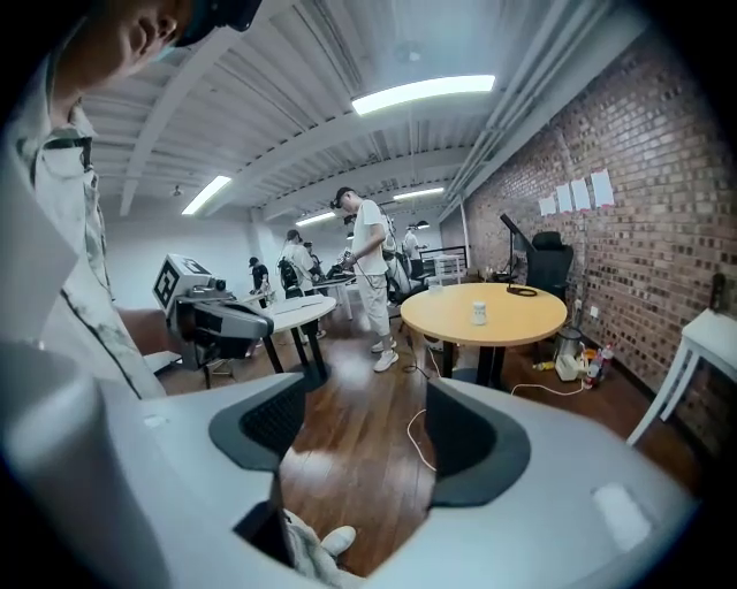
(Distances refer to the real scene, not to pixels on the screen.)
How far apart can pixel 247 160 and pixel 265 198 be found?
64.87 inches

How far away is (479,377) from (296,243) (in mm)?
2822

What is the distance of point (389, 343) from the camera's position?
180.5 centimetres

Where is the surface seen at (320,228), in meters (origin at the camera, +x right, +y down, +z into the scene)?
(-1.495, -1.989, 5.142)

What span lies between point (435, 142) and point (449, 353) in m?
3.392

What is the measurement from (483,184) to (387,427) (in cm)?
454.4

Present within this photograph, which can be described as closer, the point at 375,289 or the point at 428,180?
the point at 375,289

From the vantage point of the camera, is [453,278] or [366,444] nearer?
[366,444]

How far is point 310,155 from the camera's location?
2.370 meters

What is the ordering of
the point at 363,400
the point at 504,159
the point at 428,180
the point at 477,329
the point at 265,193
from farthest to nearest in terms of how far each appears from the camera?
the point at 428,180
the point at 265,193
the point at 504,159
the point at 363,400
the point at 477,329

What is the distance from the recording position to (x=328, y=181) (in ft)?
10.940

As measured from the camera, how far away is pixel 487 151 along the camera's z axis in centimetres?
199.7

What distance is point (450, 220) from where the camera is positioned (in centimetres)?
508.5

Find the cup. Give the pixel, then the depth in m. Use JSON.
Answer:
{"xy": [480, 313], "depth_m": 0.675}

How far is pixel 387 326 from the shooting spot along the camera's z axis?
69.67 inches

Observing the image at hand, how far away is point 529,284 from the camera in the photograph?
4.636 ft

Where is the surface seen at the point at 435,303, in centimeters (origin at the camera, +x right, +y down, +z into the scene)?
(44.1, 7.4, 109.3)

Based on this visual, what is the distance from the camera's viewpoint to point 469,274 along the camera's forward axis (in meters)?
4.643
